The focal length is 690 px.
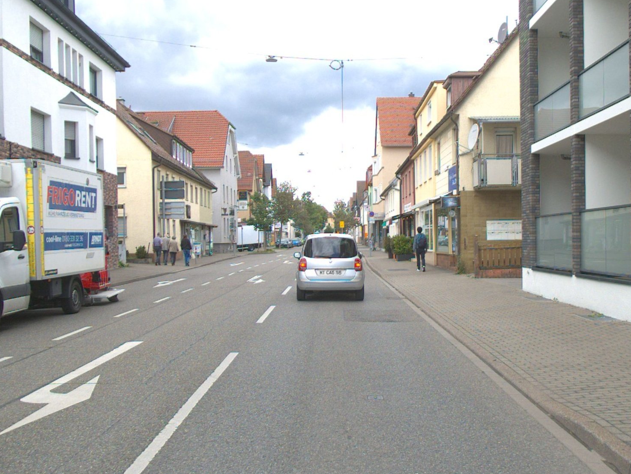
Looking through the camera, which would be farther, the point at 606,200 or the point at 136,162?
the point at 136,162

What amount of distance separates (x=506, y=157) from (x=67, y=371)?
20.6 metres

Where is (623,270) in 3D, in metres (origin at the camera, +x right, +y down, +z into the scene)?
(5.37, 0.56, 11.87)

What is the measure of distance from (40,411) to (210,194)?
56.4 m

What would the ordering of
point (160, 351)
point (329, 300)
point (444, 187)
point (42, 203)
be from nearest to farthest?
point (160, 351) < point (42, 203) < point (329, 300) < point (444, 187)

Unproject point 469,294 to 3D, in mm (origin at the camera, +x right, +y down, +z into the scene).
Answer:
(3919, 1385, 17481)

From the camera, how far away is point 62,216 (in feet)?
45.8

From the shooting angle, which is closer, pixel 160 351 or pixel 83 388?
pixel 83 388

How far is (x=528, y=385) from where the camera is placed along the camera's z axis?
7180mm

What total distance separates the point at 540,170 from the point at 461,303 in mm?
3930

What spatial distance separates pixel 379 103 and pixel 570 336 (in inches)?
2540

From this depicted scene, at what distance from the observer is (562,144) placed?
49.6 feet

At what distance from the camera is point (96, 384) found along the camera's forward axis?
7.72m

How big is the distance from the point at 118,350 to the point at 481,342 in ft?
17.3

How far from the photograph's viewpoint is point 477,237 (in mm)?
23316

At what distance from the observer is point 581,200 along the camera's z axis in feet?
44.8

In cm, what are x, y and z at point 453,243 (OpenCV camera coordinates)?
(565, 25, 2818)

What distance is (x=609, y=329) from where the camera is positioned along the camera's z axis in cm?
1034

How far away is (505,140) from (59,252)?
17.8 meters

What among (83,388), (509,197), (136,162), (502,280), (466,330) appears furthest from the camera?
(136,162)

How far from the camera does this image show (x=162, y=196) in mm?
42032

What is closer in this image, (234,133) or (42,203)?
(42,203)

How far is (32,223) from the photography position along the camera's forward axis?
42.6 ft
